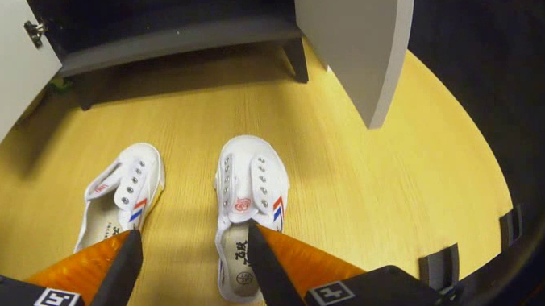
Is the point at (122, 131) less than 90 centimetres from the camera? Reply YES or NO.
YES

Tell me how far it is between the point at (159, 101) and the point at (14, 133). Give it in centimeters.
41.3 centimetres

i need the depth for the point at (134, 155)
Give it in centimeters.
31.6 centimetres

